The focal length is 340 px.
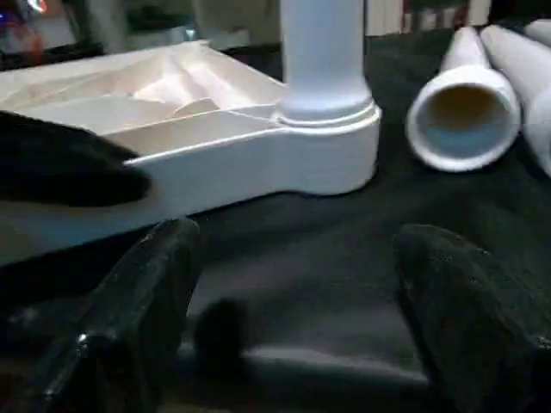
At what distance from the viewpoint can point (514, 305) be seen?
61mm

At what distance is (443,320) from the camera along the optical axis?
3.00 inches

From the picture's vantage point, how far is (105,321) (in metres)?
0.06

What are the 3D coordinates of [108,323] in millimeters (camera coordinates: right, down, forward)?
(-30, 21, 61)

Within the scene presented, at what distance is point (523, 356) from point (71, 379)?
0.241 feet

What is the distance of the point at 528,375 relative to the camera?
0.185ft

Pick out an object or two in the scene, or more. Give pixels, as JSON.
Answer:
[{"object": "corner socket", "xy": [328, 164]}]

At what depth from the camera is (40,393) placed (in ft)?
0.17

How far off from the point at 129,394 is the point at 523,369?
69mm

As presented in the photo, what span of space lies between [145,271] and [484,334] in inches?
2.73

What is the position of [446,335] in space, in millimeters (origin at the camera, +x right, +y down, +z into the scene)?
(38, 28, 75)

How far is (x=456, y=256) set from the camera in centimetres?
7.5

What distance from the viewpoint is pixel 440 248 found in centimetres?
8.0

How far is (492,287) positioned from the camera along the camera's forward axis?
6.5cm
